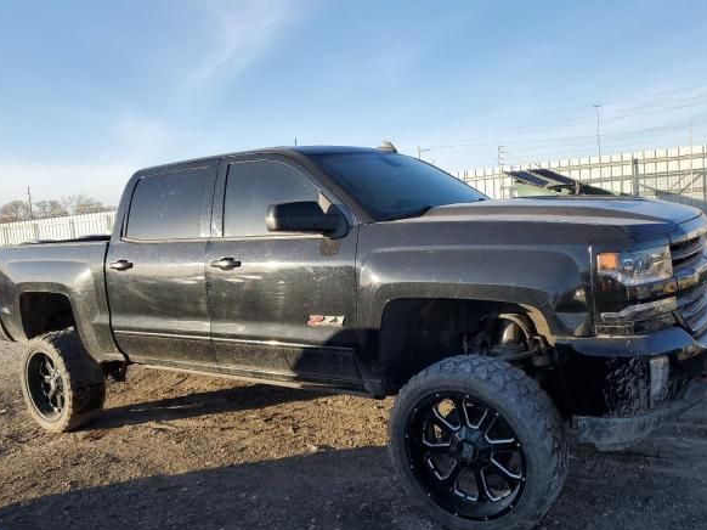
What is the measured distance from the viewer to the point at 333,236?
11.3 ft

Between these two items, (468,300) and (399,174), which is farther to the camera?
(399,174)

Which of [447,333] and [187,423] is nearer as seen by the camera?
[447,333]

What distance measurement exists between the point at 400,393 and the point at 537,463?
0.75 meters

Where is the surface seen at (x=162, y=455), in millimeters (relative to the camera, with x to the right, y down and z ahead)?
(-1313, 1305, 4227)

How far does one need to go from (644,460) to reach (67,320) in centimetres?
478

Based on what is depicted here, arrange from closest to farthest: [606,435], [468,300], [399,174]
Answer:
[606,435] < [468,300] < [399,174]

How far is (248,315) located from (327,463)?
1062 millimetres

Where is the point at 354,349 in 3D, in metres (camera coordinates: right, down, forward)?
(0.00, 0.47, 3.38)

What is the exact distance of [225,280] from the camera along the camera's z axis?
12.7 ft

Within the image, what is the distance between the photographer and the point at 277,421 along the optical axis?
4771mm

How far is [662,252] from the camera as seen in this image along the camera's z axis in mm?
2766

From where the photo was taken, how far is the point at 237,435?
451 centimetres

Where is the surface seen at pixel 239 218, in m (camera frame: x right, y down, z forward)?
(-0.73, -0.30, 3.97)

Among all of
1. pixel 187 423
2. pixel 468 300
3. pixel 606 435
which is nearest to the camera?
pixel 606 435

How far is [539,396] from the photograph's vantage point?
9.10 ft

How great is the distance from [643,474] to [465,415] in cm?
126

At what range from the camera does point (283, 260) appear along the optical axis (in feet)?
11.8

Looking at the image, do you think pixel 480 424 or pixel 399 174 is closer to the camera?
pixel 480 424

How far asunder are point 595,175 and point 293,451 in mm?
21766

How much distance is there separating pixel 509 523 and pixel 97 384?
11.3ft

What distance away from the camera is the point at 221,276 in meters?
3.88

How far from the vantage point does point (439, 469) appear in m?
3.10
